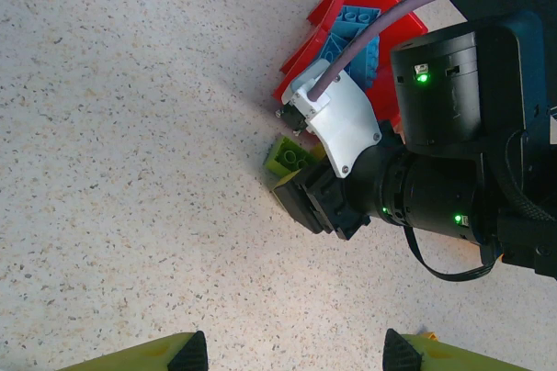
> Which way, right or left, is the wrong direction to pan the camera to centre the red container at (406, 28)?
left
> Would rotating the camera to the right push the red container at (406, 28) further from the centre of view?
no
